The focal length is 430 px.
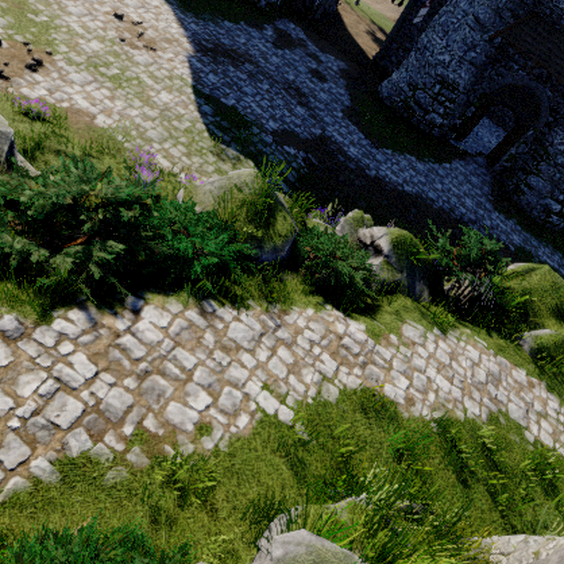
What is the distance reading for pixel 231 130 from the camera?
566 inches

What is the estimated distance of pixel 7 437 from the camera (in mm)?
4416

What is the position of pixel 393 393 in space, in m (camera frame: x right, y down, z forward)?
(2.00, 2.00, 7.68)

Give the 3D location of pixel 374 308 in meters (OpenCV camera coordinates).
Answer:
(2.02, 0.58, 9.36)

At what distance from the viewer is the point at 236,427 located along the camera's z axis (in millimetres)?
5835

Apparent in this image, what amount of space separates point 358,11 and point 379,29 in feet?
7.12

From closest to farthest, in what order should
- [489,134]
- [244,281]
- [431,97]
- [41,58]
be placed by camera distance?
[244,281] → [41,58] → [431,97] → [489,134]

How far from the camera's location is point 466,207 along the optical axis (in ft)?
63.4

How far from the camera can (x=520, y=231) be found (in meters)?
20.4

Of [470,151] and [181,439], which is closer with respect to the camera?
[181,439]

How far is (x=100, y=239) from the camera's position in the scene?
629 cm

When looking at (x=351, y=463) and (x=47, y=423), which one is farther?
(x=351, y=463)

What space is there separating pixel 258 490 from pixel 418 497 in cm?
282

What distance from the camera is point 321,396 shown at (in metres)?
6.98

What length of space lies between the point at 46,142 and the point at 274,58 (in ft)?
43.7

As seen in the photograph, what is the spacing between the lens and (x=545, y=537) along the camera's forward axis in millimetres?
5827

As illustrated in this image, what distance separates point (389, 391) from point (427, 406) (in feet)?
2.64

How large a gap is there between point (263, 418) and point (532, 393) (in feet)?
22.4

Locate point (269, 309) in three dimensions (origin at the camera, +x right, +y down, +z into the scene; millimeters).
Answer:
(-220, 498, 7674)

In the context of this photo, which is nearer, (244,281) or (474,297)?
(244,281)

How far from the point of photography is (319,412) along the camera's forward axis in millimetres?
6733

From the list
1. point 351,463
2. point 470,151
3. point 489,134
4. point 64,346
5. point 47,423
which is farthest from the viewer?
point 489,134

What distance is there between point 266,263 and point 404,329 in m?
3.18
